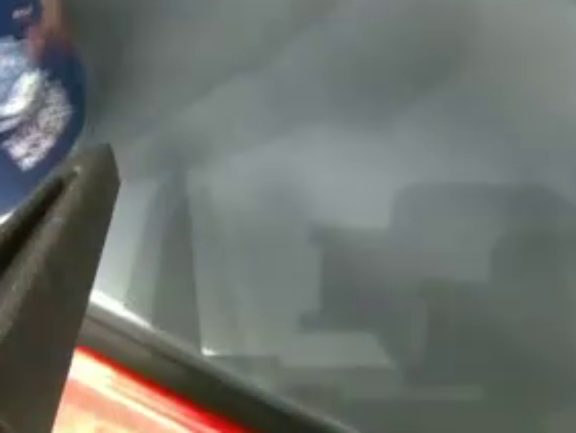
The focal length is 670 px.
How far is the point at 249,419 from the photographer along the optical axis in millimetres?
145

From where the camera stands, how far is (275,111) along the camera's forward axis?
0.165 metres

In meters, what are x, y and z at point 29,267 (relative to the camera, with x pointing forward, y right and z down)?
(0.091, -0.034, 0.007)

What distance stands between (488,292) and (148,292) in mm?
77

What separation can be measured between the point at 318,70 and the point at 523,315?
78 mm

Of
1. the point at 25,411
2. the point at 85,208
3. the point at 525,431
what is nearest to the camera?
the point at 25,411

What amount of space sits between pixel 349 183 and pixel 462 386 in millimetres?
53

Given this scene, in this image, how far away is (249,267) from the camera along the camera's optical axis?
0.494 feet

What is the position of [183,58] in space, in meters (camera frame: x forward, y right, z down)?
(0.168, -0.026, -0.040)

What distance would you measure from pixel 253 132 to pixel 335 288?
0.042 meters

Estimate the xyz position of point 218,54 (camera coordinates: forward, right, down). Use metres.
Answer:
(0.169, -0.017, -0.041)

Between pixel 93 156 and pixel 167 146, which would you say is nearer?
pixel 93 156

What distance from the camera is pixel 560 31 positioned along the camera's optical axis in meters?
0.183

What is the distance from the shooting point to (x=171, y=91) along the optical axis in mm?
164

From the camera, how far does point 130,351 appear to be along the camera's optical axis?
0.489ft

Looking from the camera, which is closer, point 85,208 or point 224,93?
point 85,208

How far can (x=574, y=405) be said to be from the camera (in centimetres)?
14.8

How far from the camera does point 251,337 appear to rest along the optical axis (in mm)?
145

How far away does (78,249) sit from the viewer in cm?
10.7

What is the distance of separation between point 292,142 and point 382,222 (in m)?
0.029

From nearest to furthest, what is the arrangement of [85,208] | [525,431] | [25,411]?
[25,411] → [85,208] → [525,431]

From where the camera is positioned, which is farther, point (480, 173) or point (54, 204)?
point (480, 173)
